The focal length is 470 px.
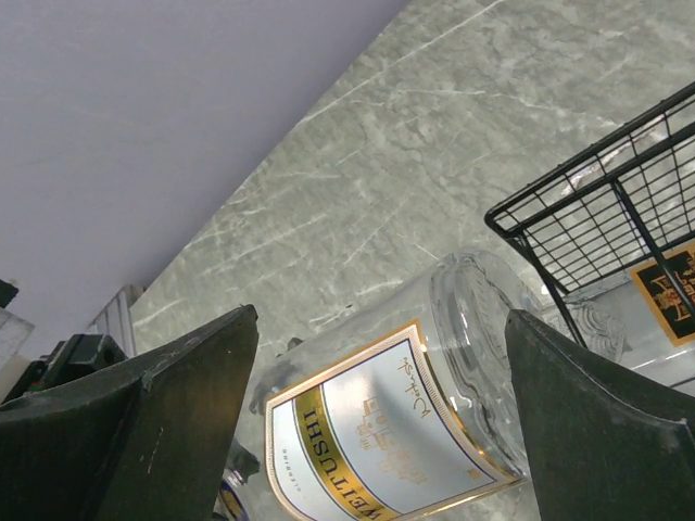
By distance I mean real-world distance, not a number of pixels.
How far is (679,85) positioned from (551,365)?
28.5cm

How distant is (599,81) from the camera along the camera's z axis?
1.035 feet

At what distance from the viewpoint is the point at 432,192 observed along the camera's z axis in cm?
38.3

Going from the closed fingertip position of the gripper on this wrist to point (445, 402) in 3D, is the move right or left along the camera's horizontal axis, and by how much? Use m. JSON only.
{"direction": "right", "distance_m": 0.021}

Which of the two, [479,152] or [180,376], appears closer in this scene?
[180,376]

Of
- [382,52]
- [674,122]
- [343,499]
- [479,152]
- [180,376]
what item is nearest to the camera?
[180,376]

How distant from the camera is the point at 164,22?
17.05 inches

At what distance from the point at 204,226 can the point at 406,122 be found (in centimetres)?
28.9

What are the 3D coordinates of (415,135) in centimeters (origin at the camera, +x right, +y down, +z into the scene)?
(6.1, -11.1, 41.2)

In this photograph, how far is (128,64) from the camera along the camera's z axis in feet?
1.47

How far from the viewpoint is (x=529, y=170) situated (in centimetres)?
33.3

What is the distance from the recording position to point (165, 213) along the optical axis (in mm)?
584

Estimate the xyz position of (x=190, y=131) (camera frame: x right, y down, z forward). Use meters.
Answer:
(-0.165, -0.137, 0.517)

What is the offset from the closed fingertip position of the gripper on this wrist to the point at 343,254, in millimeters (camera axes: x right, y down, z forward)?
(-12, -23, 277)

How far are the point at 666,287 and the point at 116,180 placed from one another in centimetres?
52.0

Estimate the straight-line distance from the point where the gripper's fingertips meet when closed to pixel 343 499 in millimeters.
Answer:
68

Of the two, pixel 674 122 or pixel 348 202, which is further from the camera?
pixel 348 202

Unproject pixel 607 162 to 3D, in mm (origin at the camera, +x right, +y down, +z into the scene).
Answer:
(173, -65, 296)

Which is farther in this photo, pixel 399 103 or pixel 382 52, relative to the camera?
pixel 382 52

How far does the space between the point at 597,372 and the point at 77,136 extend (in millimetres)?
520

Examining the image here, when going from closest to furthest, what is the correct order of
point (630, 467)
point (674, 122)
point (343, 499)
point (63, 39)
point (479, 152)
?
point (630, 467) → point (343, 499) → point (674, 122) → point (479, 152) → point (63, 39)

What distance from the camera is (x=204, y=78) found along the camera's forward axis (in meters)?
0.48

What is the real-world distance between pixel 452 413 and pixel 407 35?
41.4 cm

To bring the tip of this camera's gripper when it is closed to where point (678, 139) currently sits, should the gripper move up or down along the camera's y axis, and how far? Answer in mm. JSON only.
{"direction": "up", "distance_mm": 63}

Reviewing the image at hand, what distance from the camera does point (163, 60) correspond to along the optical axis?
1.495ft

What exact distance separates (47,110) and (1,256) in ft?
0.63

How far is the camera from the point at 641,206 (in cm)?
27.6
